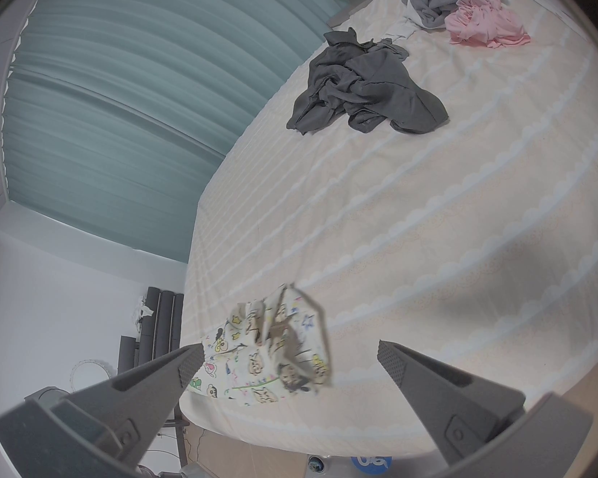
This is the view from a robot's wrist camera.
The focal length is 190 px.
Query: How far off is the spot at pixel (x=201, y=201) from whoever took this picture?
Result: 1.294 m
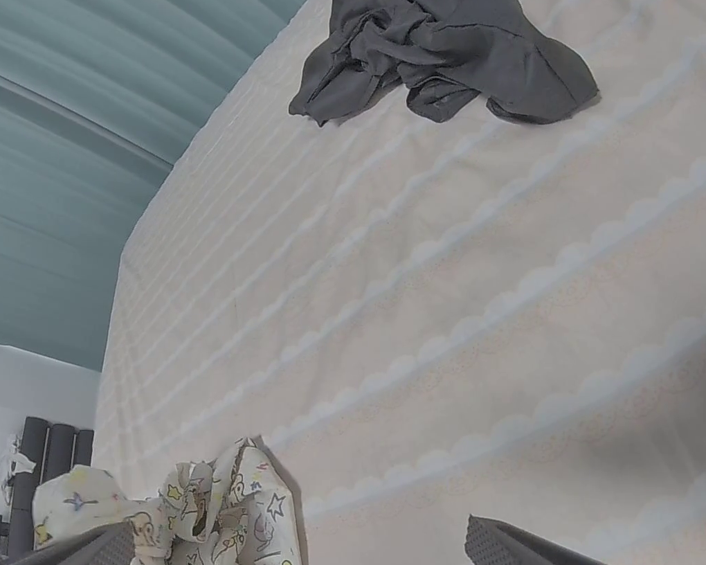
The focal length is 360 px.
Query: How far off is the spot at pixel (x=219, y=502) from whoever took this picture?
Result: 0.290 m
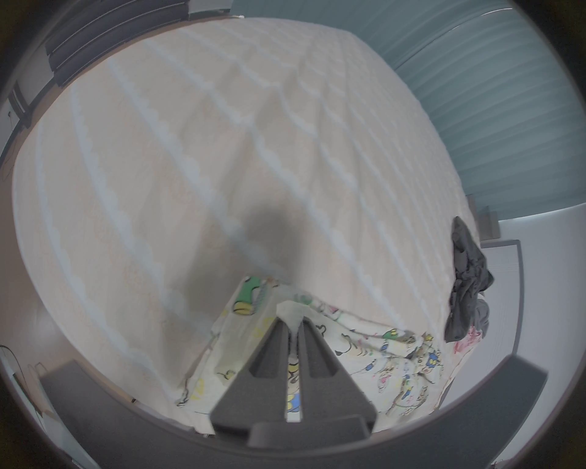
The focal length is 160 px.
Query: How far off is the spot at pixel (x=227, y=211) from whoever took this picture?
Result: 0.133 m
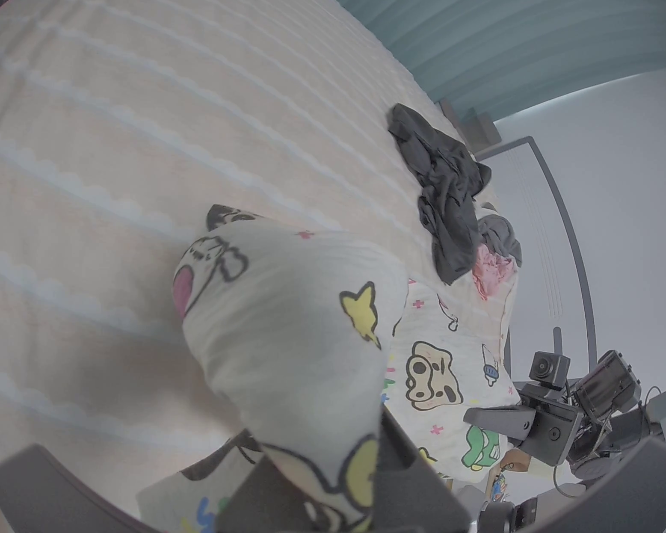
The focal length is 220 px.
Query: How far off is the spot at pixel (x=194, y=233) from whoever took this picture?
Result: 0.166 m
